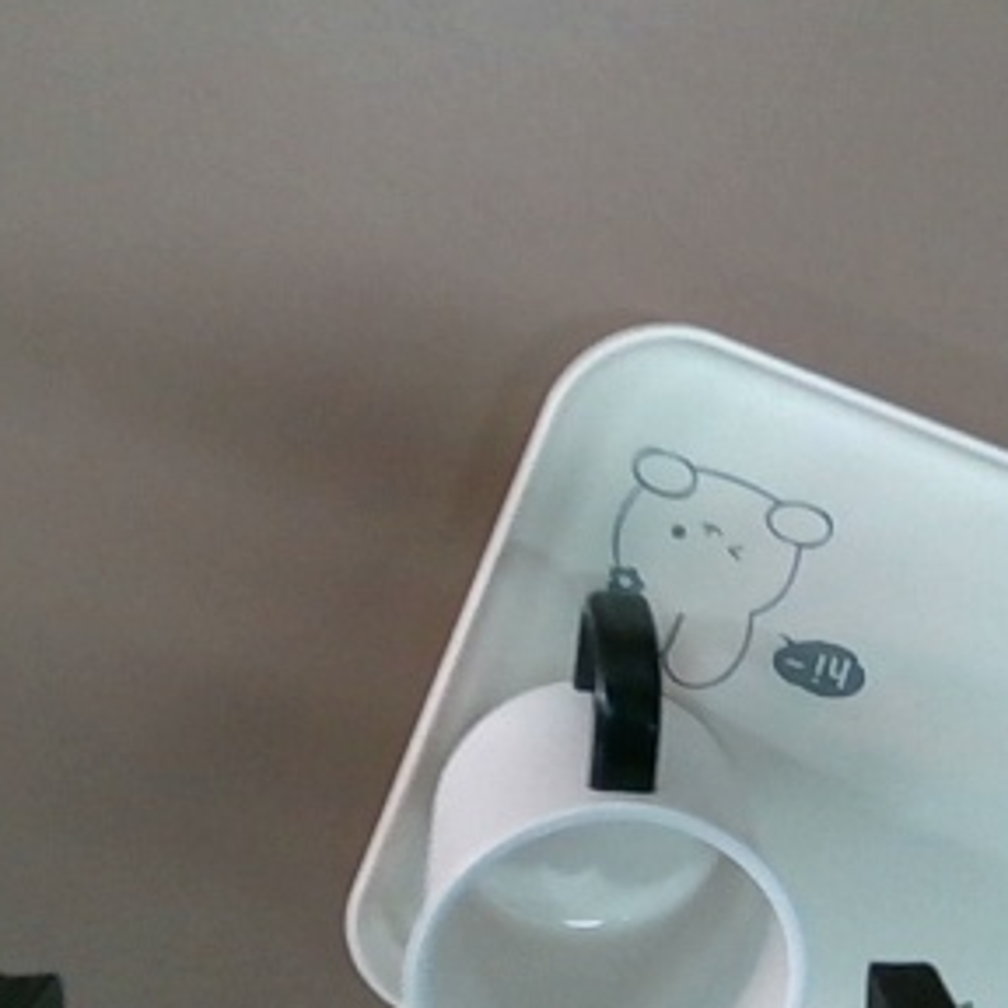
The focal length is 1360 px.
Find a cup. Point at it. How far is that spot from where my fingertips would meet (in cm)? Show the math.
Where the fingertips would meet: at (475, 1000), depth ≈ 16.4 cm
Cup: at (607, 953), depth ≈ 40.5 cm
Forward = object depth - fingertip depth = 40.5 - 16.4 = 24.1 cm
Right of the fingertips ≈ 2.4 cm
Down from the fingertips ≈ 7.7 cm
Distance = √(forward² + right² + down²) = √(24.1² + 2.4² + 7.7²) = 25.4 cm
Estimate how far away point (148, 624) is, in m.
0.377
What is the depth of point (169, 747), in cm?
38.7
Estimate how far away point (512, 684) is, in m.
0.386
